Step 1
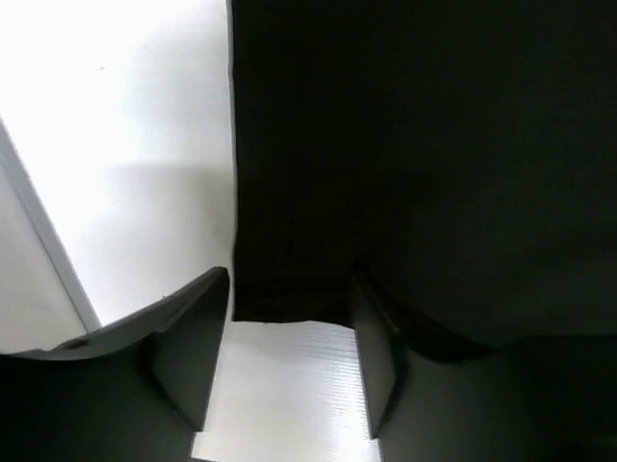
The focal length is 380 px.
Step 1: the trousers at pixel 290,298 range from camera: 16 cm.
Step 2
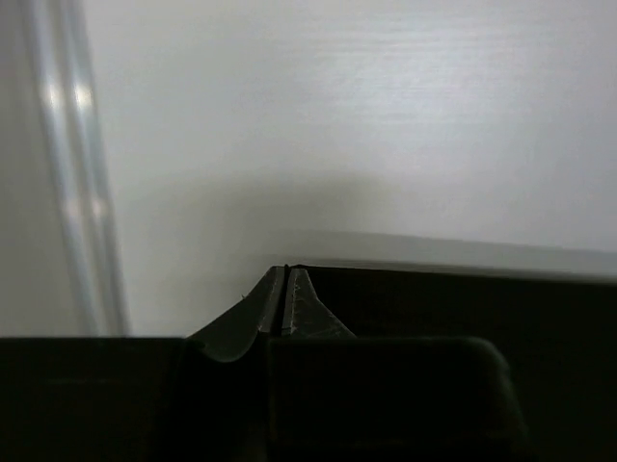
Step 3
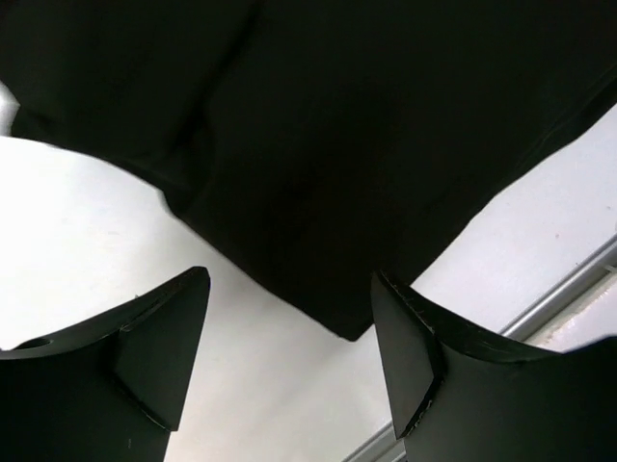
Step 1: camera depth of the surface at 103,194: 15 cm.
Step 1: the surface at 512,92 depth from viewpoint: 10 cm.
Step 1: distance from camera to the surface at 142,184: 14 cm.
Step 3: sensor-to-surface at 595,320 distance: 29 cm.
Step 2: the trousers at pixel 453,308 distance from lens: 19 cm.
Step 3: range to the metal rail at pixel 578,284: 28 cm.
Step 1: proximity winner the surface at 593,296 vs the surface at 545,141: The surface at 545,141.
